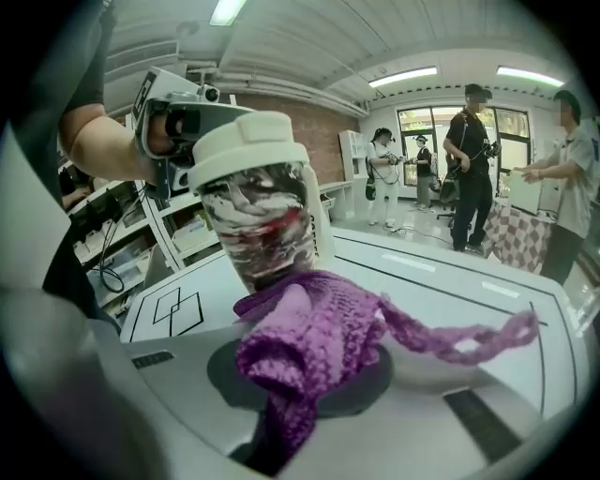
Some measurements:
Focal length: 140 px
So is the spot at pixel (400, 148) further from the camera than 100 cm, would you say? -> yes
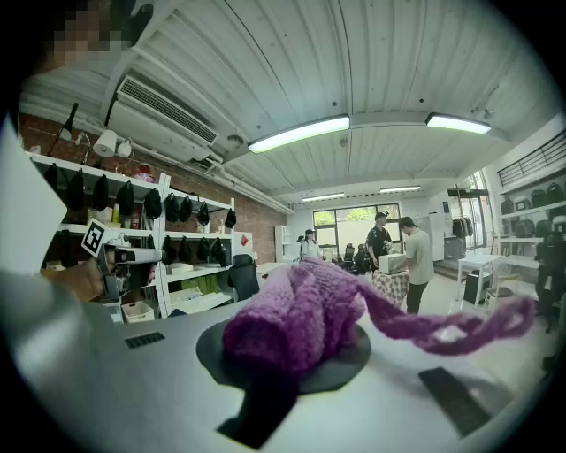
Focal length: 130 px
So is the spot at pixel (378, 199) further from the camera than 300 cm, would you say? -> yes
